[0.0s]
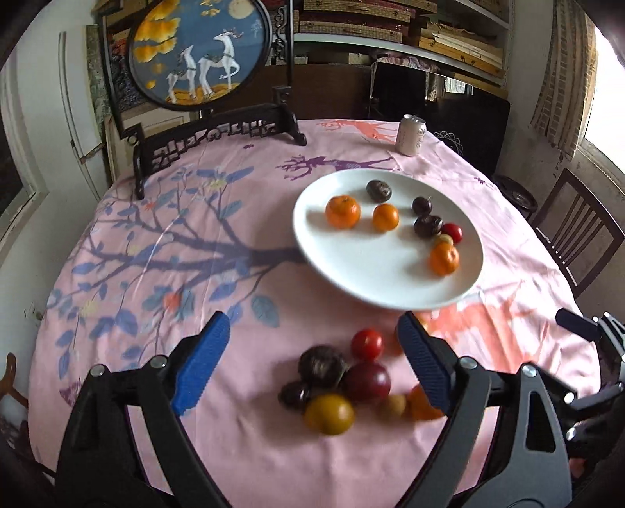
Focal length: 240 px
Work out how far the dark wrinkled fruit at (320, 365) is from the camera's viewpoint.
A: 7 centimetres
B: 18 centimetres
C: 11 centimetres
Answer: B
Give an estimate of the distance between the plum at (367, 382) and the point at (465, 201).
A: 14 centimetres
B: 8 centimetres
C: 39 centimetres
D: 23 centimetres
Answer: C
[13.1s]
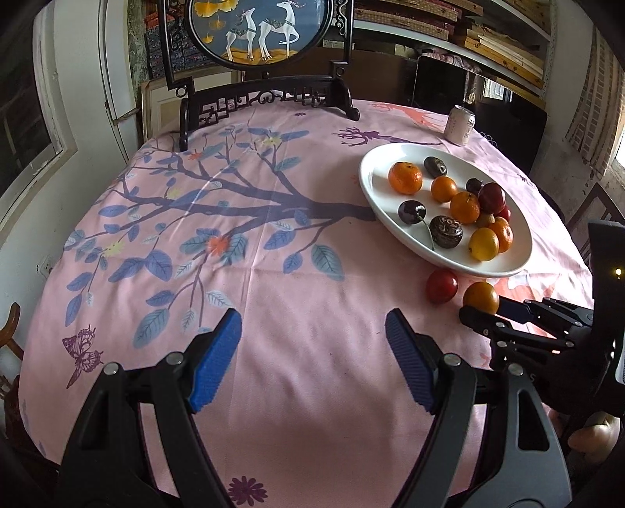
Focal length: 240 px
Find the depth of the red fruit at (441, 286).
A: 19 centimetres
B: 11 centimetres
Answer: A
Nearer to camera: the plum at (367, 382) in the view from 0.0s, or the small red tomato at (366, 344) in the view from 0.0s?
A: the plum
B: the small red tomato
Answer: A
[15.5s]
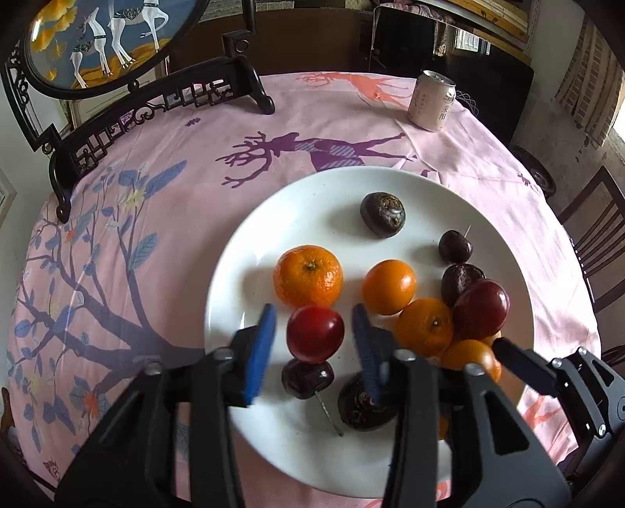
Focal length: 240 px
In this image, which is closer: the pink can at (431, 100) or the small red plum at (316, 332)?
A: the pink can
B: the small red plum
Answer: B
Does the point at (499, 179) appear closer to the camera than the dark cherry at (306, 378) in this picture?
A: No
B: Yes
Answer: A
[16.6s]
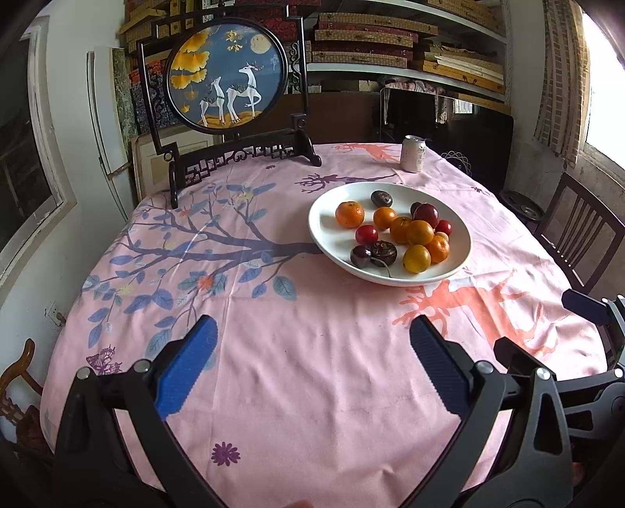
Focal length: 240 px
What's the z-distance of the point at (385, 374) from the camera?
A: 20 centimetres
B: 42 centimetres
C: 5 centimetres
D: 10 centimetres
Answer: A
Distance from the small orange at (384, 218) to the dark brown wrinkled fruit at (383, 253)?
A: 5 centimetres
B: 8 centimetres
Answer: B
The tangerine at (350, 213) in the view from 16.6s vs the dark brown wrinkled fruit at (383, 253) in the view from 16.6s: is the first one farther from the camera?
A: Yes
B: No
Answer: A
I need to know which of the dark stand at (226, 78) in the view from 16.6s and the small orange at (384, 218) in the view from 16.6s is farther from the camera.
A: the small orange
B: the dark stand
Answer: B
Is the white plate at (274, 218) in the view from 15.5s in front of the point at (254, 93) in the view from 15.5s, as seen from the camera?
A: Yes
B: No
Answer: A
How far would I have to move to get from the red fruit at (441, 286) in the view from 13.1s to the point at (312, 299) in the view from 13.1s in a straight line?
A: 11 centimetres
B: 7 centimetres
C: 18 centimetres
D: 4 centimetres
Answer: A
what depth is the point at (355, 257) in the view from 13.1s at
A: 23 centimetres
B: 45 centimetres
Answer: A
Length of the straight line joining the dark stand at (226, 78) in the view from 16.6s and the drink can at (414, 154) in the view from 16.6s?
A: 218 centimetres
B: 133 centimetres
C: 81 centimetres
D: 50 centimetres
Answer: D
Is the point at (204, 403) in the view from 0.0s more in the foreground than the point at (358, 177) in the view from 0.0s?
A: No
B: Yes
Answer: B
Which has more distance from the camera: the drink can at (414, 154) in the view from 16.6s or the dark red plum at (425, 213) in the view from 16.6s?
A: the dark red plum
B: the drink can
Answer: B
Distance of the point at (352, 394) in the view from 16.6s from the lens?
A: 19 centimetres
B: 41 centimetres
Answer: A
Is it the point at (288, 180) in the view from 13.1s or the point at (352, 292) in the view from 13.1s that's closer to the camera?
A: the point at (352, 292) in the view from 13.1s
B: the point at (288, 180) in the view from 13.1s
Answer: A
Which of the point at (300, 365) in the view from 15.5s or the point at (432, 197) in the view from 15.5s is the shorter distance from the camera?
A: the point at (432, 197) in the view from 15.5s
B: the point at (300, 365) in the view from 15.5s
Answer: B
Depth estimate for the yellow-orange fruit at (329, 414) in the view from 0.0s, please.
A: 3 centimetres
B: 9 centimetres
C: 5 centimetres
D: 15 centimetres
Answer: D
